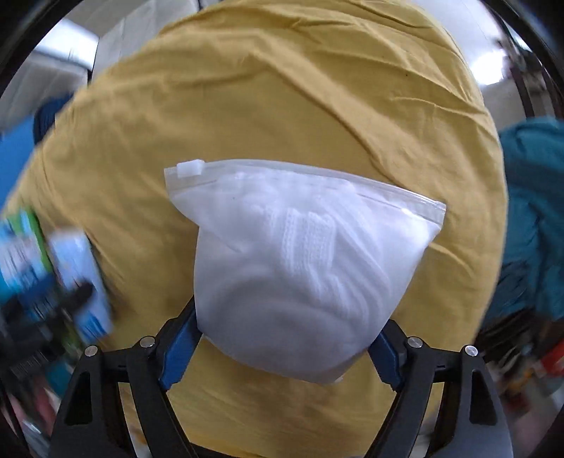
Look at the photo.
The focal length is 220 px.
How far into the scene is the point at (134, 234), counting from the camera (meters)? I'd say 0.130 m.
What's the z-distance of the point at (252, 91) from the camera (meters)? About 0.092 m from the camera.
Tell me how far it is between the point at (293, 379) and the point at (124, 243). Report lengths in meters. It's about 0.174 m.
